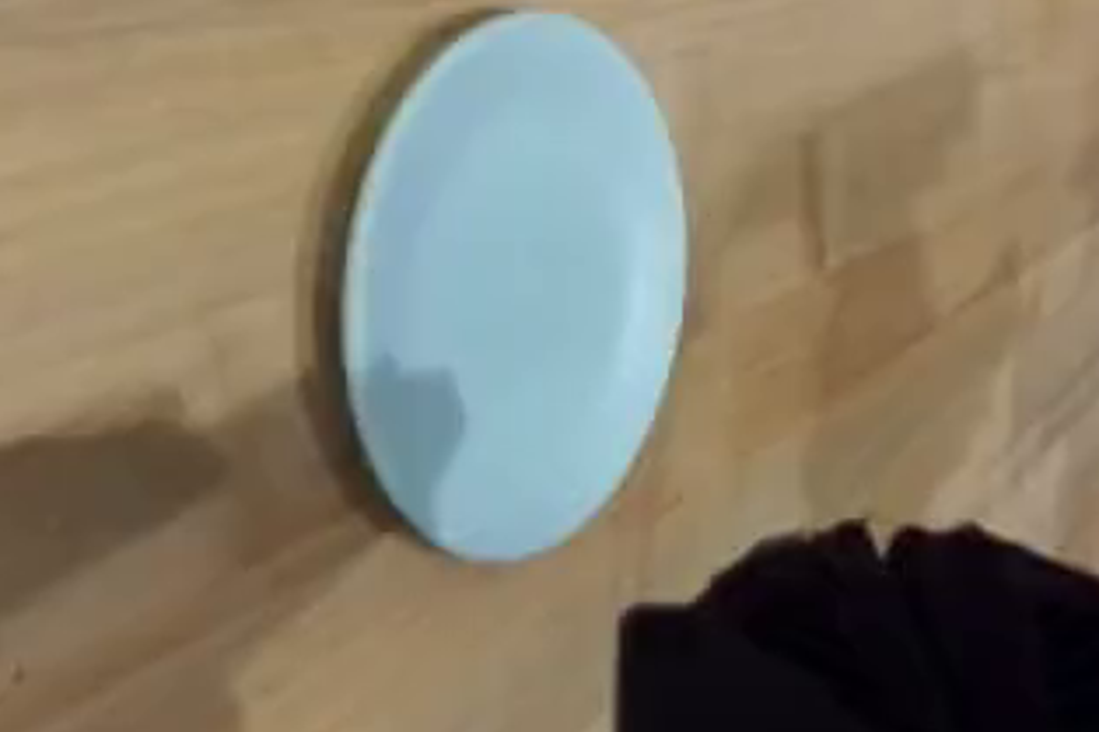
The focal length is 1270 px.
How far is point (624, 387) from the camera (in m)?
0.310
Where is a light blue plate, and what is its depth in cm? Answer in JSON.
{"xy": [516, 225], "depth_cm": 27.0}
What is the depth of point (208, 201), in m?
0.208
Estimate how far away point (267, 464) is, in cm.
22.9
